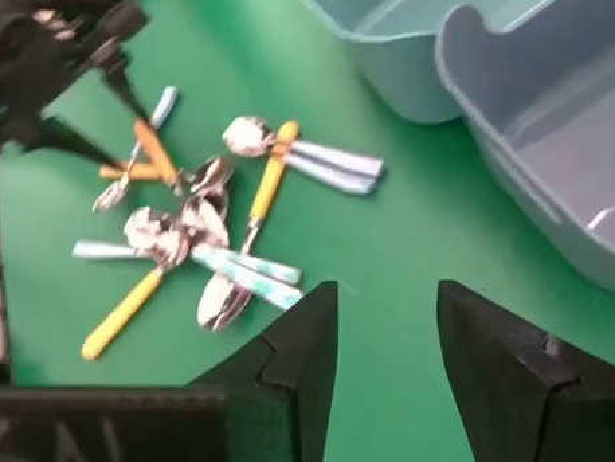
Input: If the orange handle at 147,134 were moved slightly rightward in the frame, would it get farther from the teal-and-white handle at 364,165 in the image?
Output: no
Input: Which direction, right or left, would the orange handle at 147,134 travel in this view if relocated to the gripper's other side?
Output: right
